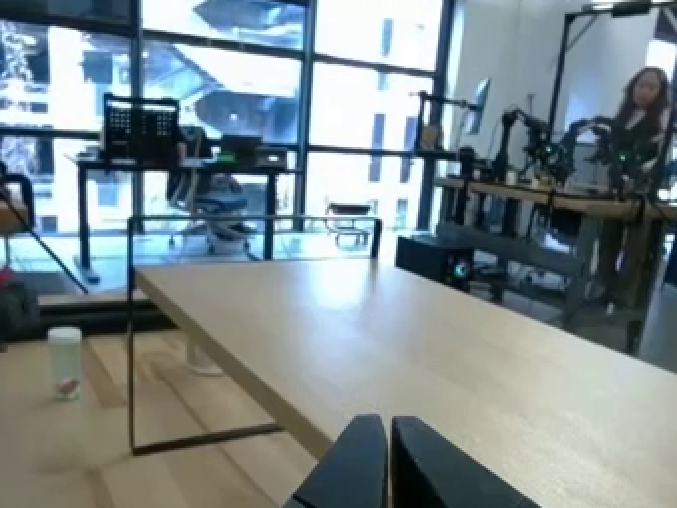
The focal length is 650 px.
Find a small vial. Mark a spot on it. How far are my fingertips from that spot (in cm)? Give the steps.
Where the fingertips would meet: pixel (401, 452), depth ≈ 10.9 cm
Small vial: pixel (60, 335), depth ≈ 55.4 cm
Ahead = object depth - fingertip depth = 55.4 - 10.9 = 44.5 cm
Right of the fingertips ≈ -24.9 cm
Down from the fingertips ≈ -2.4 cm
Total distance = √(ahead² + right² + down²) = √(44.5² + (-24.9)² + (-2.4)²) = 51.0 cm
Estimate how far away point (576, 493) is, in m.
0.20
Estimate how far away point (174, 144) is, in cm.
388.4
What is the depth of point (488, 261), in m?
4.12
